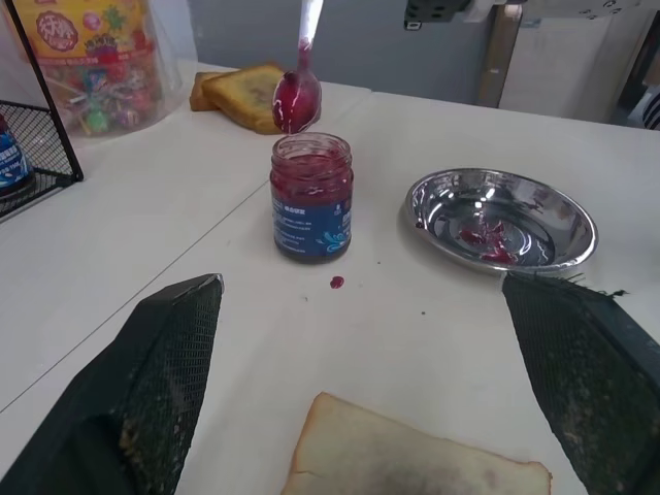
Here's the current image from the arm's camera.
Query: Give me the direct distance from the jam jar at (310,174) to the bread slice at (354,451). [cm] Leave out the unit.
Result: 16.0
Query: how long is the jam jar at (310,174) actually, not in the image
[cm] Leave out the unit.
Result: 9.0
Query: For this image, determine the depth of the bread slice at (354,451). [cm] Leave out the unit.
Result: 18.3
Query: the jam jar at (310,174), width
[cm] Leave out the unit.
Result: 5.3
